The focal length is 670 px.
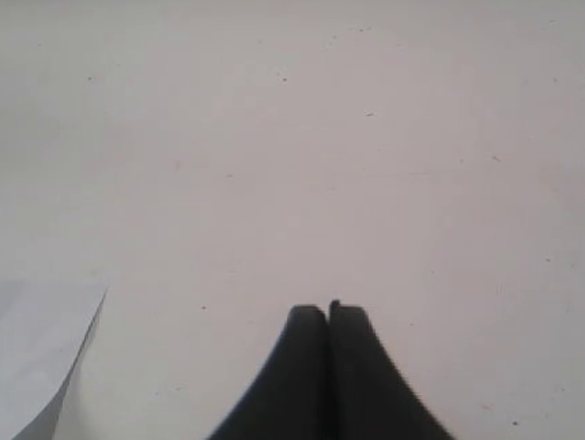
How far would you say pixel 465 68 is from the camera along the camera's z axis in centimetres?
39.5

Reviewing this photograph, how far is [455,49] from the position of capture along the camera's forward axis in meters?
0.41

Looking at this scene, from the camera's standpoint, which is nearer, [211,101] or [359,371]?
[359,371]

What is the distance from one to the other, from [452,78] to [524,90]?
42 mm

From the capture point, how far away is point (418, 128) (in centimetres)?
35.7

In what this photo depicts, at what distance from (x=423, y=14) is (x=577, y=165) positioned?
15.7 cm

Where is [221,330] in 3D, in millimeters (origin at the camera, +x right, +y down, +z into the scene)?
(-28, 43, 270)

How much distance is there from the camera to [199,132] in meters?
0.35

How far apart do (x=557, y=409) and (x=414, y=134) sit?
159 millimetres

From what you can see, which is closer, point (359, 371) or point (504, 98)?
point (359, 371)

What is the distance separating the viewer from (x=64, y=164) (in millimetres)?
334

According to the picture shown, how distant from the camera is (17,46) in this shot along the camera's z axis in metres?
0.40

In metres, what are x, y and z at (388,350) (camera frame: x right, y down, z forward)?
(0.037, 0.051, 0.263)

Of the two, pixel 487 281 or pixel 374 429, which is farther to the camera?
pixel 487 281

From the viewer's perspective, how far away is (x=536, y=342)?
26.7 centimetres

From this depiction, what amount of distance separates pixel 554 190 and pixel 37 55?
29.8cm

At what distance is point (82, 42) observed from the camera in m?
0.41

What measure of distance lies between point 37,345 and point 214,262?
75mm

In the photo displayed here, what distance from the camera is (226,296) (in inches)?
11.03

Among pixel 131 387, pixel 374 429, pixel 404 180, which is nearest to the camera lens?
pixel 374 429

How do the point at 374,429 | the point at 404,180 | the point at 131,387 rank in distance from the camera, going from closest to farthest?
the point at 374,429 → the point at 131,387 → the point at 404,180

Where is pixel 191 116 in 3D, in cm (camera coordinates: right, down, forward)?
(-5.5, -5.6, 36.1)

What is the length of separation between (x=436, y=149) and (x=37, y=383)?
214 millimetres
